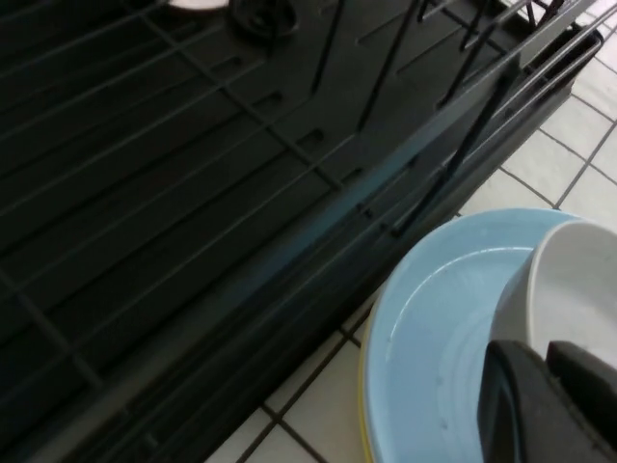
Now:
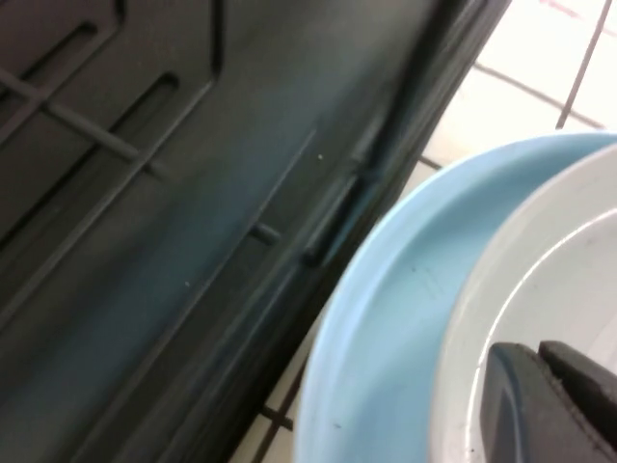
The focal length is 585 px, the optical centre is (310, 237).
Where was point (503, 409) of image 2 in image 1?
on the gripper
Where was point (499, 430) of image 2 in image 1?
on the gripper
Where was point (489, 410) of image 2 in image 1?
on the gripper
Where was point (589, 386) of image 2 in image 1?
on the gripper
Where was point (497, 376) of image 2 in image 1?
on the gripper
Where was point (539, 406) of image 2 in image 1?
on the gripper
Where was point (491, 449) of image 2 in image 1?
on the gripper
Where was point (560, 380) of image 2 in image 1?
on the gripper
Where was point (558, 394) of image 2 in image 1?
on the gripper
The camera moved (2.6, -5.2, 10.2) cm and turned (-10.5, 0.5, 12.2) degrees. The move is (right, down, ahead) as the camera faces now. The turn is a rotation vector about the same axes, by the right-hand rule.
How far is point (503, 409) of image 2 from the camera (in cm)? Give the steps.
In image 1: it moves with the camera, so can't triangulate
Depth by eye ≈ 10.2 cm
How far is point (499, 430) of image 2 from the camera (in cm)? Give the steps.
In image 1: it moves with the camera, so can't triangulate
Depth by eye ≈ 10.5 cm
